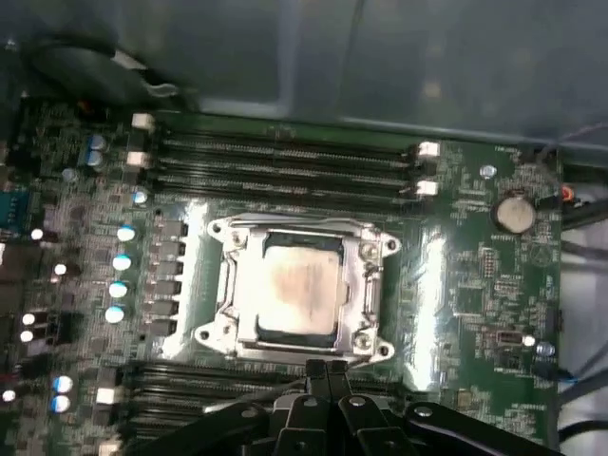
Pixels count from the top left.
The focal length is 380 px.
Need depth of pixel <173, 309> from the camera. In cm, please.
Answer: It's roughly 19.2cm from the lens.
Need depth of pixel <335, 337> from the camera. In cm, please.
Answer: It's roughly 19.1cm from the lens.
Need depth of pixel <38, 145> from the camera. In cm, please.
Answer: It's roughly 20.2cm from the lens.
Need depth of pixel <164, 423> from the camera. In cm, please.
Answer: It's roughly 18.7cm from the lens.
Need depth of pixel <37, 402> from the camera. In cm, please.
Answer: It's roughly 18.8cm from the lens.
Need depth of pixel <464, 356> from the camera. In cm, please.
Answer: It's roughly 19.9cm from the lens.
